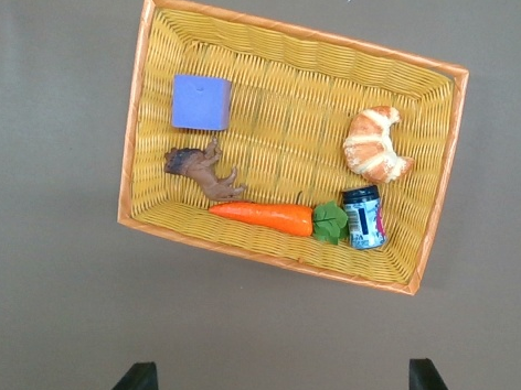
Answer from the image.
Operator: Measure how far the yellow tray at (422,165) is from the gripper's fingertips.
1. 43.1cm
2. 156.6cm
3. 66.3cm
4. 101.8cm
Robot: 1. 43.1cm
